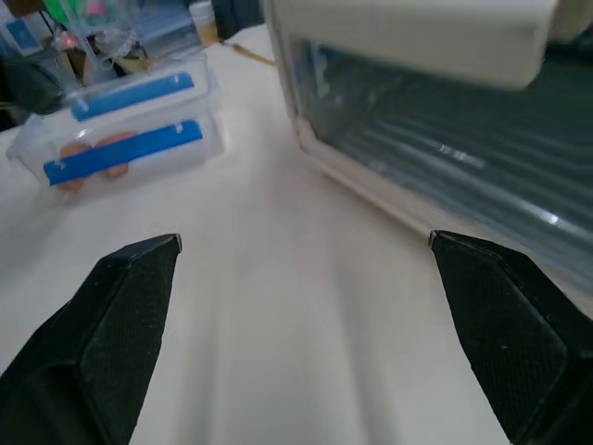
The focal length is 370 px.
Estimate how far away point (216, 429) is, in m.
0.182
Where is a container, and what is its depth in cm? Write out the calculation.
Position in the image: (120, 133)
Edge pixels: (22, 163), (210, 107)
Size in the image = sqrt((210 - 22)^2 + (163 - 107)^2) = 196 px
Real size: about 18.4 cm
Distance from the camera = focal length * real size / size in the image = 370 * 18.4 / 196 = 34.7 cm
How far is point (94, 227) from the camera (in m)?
0.340
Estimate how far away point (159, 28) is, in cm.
94.8
